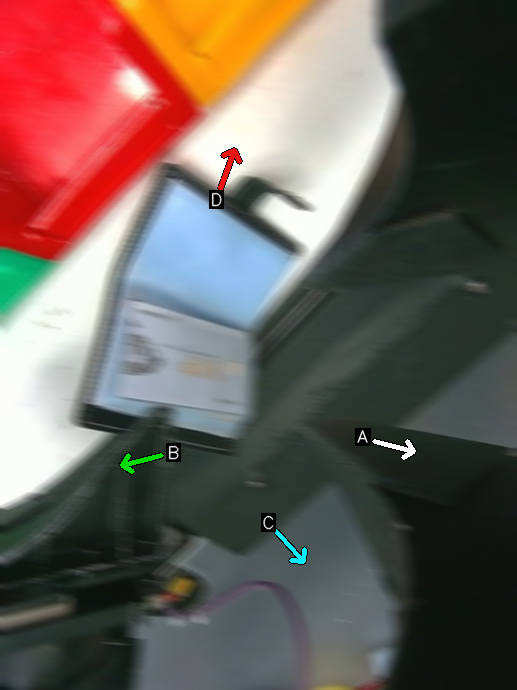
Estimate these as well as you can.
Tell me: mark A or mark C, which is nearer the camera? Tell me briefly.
That's mark A.
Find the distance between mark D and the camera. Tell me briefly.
256 mm.
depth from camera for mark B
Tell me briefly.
It's about 230 mm away.
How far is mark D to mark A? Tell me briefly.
About 218 mm, straight-line.
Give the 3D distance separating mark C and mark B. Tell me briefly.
I get 288 mm.
